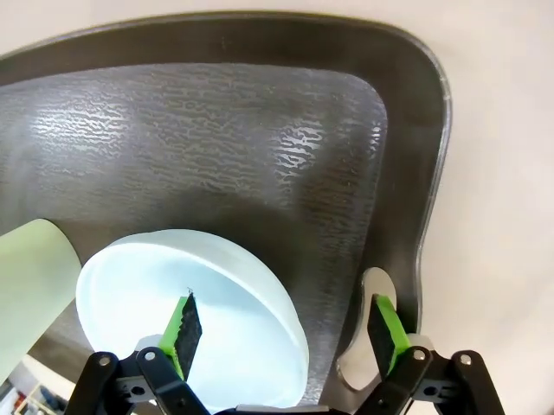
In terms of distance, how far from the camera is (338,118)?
12.8cm

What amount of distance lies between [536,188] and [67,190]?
27.1 centimetres

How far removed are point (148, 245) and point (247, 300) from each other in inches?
2.47

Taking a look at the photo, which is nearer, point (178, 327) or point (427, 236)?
point (178, 327)

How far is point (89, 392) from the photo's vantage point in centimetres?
6.8

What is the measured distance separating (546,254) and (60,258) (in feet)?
0.983

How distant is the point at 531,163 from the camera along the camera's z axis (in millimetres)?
117

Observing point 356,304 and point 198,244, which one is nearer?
point 198,244

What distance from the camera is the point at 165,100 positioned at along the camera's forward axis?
0.138 metres

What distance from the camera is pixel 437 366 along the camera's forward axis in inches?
3.44

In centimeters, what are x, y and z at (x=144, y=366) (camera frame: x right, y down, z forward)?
(-4.1, 4.7, 8.4)

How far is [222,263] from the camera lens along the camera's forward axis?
0.374ft

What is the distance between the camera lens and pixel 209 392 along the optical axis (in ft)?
0.540

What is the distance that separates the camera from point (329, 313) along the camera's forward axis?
166 mm

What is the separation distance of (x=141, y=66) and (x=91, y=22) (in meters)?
0.047

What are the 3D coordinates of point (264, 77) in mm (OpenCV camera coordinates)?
(-6, -59, 127)

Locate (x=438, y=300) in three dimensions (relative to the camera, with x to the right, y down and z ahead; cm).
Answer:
(8.9, 4.8, 15.4)

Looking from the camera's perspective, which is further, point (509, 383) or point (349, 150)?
point (509, 383)

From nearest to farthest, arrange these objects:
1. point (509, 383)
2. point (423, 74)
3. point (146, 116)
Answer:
point (423, 74), point (146, 116), point (509, 383)

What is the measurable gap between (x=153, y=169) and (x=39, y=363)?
1.224 feet

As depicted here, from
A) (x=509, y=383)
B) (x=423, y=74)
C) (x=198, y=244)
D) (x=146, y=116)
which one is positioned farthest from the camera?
(x=509, y=383)

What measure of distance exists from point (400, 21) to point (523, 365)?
24.1 centimetres

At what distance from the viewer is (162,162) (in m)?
0.150
